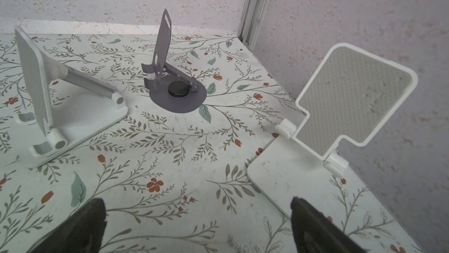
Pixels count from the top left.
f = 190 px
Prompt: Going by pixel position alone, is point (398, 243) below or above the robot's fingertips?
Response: below

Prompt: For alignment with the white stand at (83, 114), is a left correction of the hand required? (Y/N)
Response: Y

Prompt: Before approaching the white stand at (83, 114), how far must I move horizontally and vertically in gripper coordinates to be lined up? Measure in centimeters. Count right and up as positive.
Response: -13.3, -2.9

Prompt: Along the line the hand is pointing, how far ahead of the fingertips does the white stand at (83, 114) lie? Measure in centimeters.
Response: 13.4

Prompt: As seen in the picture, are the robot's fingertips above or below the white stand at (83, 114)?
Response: below

